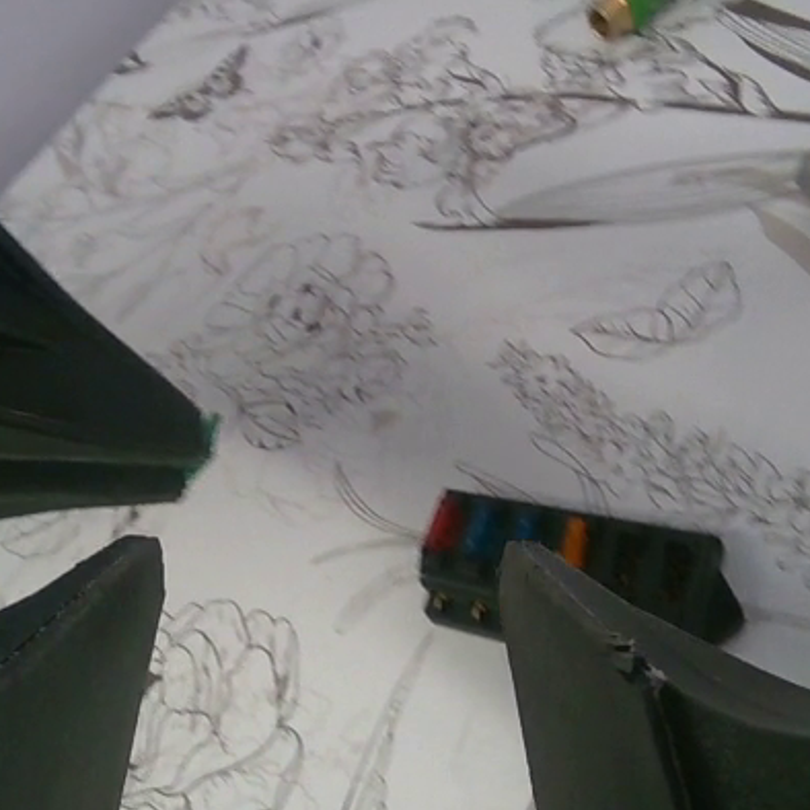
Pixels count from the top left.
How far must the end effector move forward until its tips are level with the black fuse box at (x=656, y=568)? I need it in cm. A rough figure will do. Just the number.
5
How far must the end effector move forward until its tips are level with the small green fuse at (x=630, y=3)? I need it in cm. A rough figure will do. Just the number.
36
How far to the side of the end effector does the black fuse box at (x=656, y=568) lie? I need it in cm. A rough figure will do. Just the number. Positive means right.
10
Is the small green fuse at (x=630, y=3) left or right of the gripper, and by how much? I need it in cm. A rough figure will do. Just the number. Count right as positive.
15
